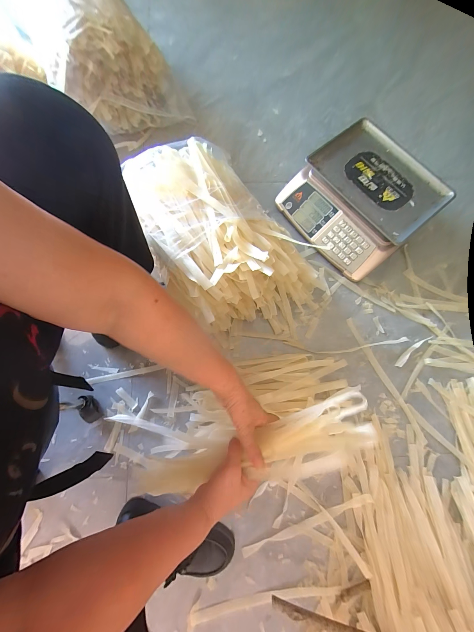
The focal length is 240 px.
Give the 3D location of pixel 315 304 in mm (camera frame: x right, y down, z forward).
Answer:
(212, -32, 656)

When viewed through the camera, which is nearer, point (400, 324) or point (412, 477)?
point (412, 477)

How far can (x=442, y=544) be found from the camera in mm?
503

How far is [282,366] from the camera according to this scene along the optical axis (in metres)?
0.592

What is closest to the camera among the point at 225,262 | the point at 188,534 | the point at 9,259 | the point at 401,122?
the point at 9,259

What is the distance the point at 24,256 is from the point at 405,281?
820 mm

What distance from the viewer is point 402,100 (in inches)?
33.64

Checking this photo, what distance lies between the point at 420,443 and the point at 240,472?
0.502 metres

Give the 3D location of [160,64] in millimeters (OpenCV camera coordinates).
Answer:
(-223, -733, 706)

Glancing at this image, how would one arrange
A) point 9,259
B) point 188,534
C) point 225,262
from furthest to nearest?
point 225,262 > point 188,534 > point 9,259

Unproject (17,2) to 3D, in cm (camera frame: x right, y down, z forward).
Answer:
(-62.8, -89.5, 69.2)

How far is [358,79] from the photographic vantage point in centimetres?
82.0

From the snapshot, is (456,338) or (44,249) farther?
(456,338)

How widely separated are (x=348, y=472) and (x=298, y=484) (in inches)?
4.98

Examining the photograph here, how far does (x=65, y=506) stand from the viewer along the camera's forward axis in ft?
1.798

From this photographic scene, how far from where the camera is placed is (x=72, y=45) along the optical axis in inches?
23.66

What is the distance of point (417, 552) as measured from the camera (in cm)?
49.9

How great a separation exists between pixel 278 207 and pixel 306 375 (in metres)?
0.486

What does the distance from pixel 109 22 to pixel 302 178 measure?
619 mm

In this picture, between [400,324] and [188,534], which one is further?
[400,324]

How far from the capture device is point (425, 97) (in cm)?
85.9

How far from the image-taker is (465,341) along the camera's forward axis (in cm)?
63.9

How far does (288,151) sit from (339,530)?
104.5cm
